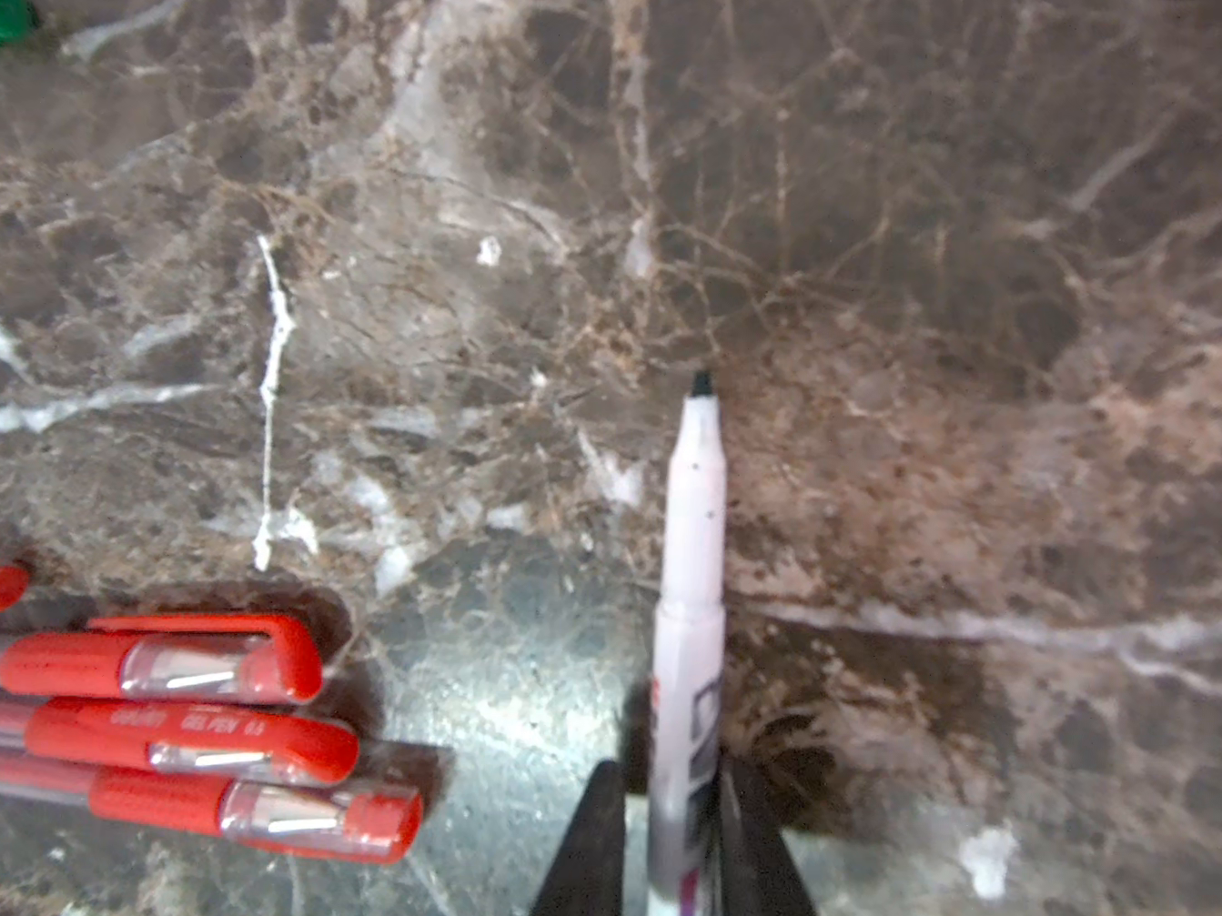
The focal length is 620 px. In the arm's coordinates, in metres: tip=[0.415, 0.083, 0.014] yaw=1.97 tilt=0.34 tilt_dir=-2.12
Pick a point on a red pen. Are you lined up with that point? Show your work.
Red pen: at (197, 656)
Spot straight below the gripper: (661, 743)
Offset right in the image ~ -0.082 m
Offset up in the image ~ 0.005 m
Image right, in the arm's axes = (cos(yaw), sin(yaw)) = (cos(1.97), sin(1.97)) = (-0.389, 0.921)
Image up, in the arm's axes = (-sin(yaw), cos(yaw)) = (-0.921, -0.389)
Move = offset right * image right + offset up * image up = -0.082 * (-0.389, 0.921) + 0.005 * (-0.921, -0.389) = (0.027, -0.077) m
Goal = tip + move = (0.415, 0.083) + (0.027, -0.077) = (0.442, 0.006) m
Length of the move = sqrt(0.027**2 + (-0.077)**2) = 0.082 m
Lined up (within 0.02 m)? 0.082 >= 0.02, so no
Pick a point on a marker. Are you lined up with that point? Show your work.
Marker: at (689, 610)
Spot straight below the gripper: (661, 743)
Offset right in the image ~ 0.004 m
Offset up in the image ~ 0.023 m
Image right, in the arm's axes = (cos(yaw), sin(yaw)) = (cos(1.97), sin(1.97)) = (-0.389, 0.921)
Image up, in the arm's axes = (-sin(yaw), cos(yaw)) = (-0.921, -0.389)
Move = offset right * image right + offset up * image up = 0.004 * (-0.389, 0.921) + 0.023 * (-0.921, -0.389) = (-0.023, -0.005) m
Goal = tip + move = (0.415, 0.083) + (-0.023, -0.005) = (0.392, 0.078) m
Length of the move = sqrt((-0.023)**2 + (-0.005)**2) = 0.024 m
Lined up (within 0.02 m)? 0.024 >= 0.02, so no
